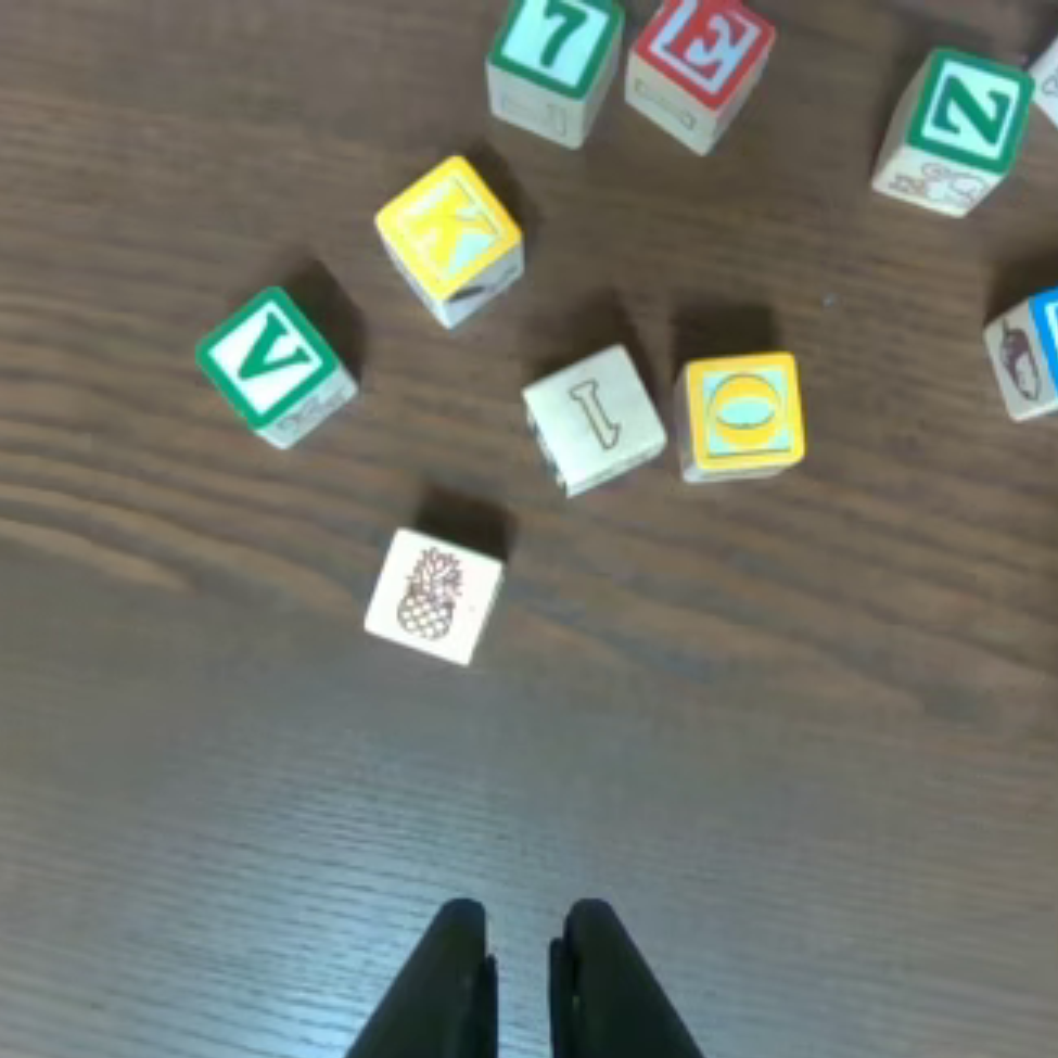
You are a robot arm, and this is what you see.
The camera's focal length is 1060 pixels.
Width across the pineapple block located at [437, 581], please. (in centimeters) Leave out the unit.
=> 3.1
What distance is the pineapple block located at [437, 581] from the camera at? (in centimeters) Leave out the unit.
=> 28.5
